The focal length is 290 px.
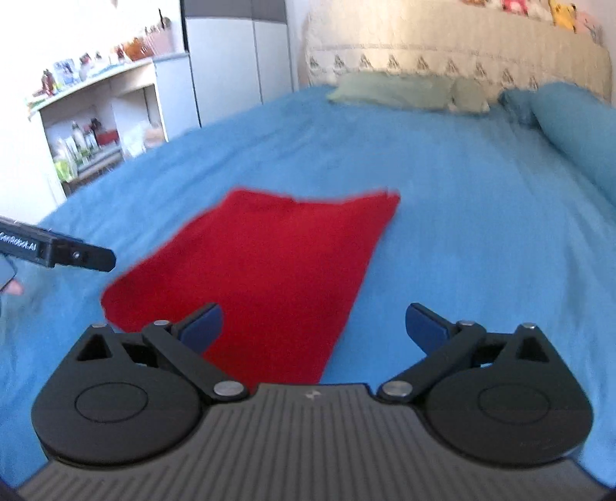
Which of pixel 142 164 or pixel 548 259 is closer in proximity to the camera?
pixel 548 259

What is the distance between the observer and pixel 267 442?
4.4 centimetres

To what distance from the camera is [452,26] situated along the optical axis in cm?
102.9

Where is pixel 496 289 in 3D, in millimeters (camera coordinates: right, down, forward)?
(181, 38, 242)

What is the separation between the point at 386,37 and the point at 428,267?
5.004 ft

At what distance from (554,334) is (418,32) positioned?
1594mm

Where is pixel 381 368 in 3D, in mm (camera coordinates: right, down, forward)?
(46, 81, 185)

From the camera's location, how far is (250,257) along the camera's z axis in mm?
287

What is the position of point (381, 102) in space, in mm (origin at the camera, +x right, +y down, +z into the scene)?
(283, -632, 1075)

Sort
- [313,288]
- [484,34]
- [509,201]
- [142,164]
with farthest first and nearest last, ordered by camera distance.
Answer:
[484,34], [142,164], [509,201], [313,288]

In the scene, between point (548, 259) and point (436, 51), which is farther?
point (436, 51)

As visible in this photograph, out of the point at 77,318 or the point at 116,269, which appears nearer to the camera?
the point at 77,318

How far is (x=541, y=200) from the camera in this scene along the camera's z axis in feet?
1.33

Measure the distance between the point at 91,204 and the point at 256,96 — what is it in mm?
1184

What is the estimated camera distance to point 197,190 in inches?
19.22

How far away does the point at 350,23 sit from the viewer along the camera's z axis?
1244 millimetres

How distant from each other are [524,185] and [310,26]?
1.58 m

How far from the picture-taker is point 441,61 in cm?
114.1

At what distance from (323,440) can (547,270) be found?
0.35 m

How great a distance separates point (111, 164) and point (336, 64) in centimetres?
128.6

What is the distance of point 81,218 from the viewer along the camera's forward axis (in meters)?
0.42

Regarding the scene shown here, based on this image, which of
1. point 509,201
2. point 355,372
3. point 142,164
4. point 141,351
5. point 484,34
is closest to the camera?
point 141,351

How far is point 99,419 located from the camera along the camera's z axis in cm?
3.9
